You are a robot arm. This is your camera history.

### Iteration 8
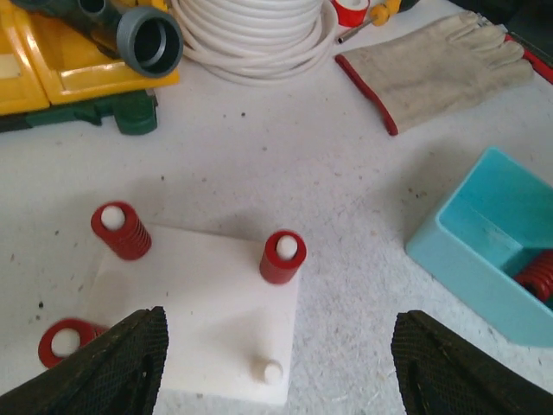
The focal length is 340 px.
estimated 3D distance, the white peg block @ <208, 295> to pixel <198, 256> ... 33 millimeters

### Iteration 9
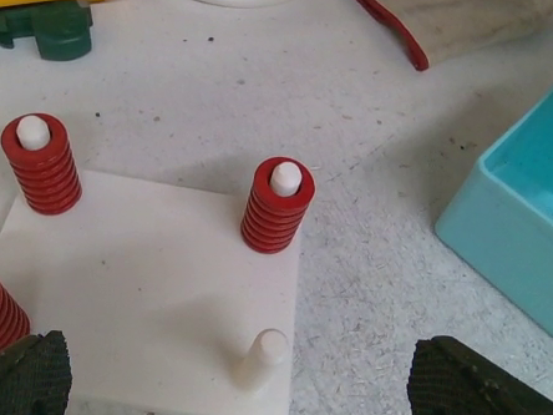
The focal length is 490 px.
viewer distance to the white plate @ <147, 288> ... 248 millimeters
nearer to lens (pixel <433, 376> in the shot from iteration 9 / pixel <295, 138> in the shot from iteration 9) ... pixel <433, 376> in the shot from iteration 9

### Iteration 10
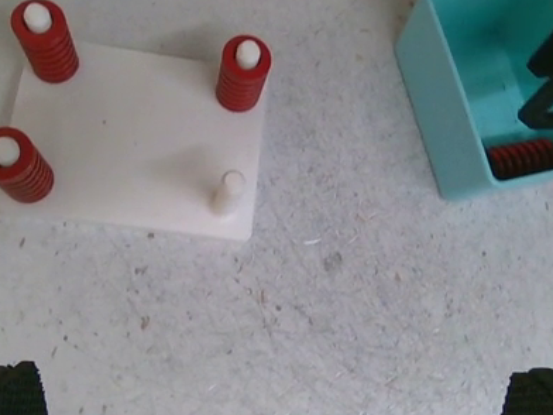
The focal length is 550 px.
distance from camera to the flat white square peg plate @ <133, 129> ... 357 millimeters
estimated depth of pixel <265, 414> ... 339 millimeters

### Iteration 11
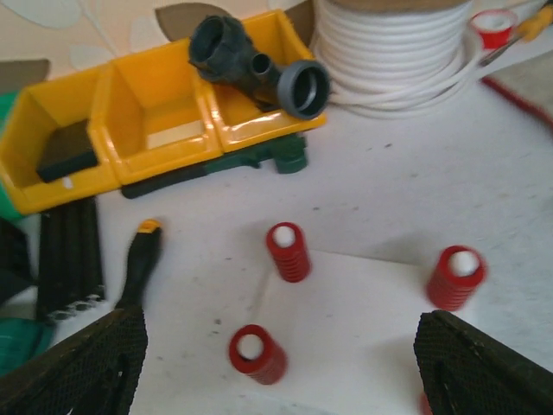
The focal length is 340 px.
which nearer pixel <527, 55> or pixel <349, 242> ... pixel <349, 242>
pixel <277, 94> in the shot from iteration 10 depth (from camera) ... 394 millimeters
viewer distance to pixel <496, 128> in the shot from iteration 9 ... 374 millimeters
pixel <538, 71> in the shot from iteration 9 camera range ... 422 millimeters
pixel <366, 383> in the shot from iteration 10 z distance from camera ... 355 millimeters
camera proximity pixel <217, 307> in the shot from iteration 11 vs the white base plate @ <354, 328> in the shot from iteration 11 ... the white base plate @ <354, 328> in the shot from iteration 11
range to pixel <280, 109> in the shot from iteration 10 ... 392 millimeters
